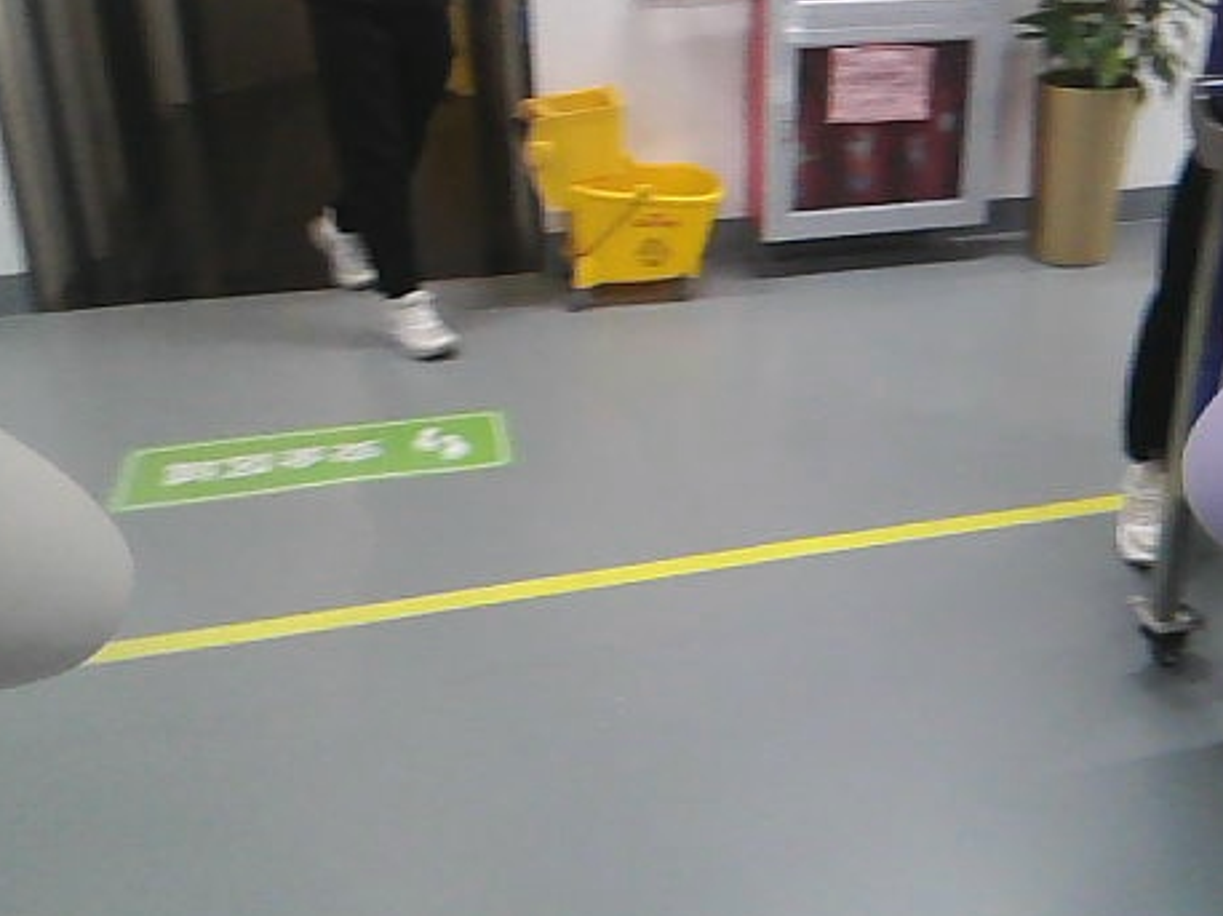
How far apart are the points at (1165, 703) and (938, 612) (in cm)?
42.4
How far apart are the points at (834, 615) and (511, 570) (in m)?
0.61
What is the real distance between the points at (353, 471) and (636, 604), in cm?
85.2
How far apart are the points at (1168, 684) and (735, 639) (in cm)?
72.0
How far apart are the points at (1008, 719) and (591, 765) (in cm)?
64.2
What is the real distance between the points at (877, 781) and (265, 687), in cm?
99.1
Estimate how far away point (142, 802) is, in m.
1.88
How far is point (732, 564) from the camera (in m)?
2.42
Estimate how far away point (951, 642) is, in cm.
227.8
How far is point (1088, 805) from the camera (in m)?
1.90
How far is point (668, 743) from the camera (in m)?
1.97
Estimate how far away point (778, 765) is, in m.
1.88
